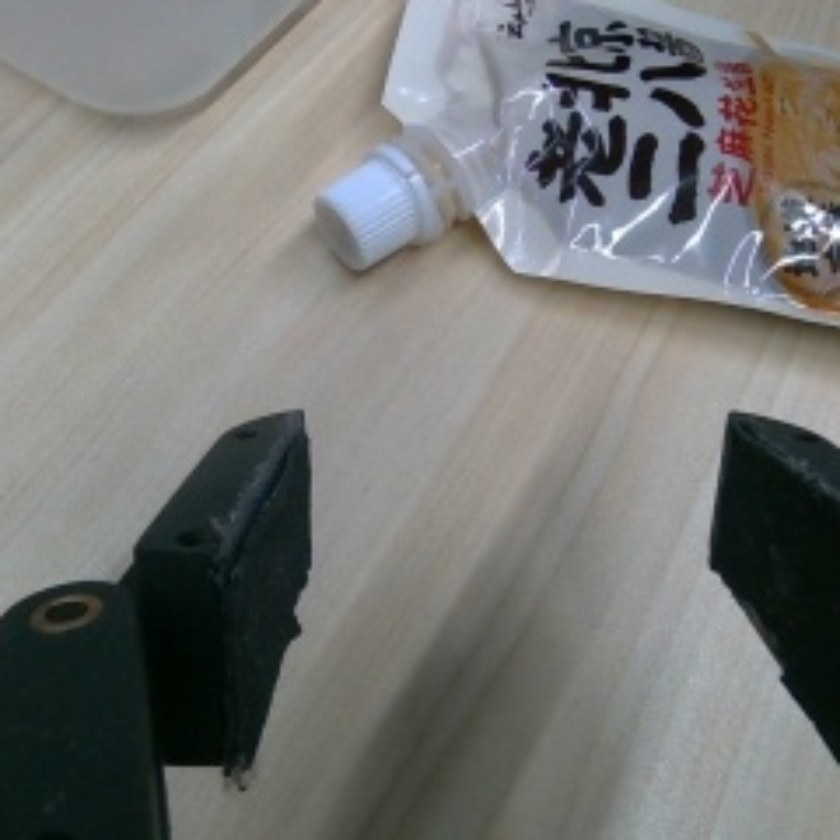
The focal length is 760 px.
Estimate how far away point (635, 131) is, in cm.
15.8
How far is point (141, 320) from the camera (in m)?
0.15
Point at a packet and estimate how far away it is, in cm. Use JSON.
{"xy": [677, 159], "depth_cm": 15.6}
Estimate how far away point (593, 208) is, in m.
0.16
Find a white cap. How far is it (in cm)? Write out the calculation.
Location: (379, 215)
Endpoints: (322, 234), (426, 182)
Span in pixels = √((426 − 322)² + (234 − 182)²) = 116 px
True span ≈ 2.3 cm
Distance = focal length × true span / span in pixels = 760 × 2.3 / 116 = 15.1 cm
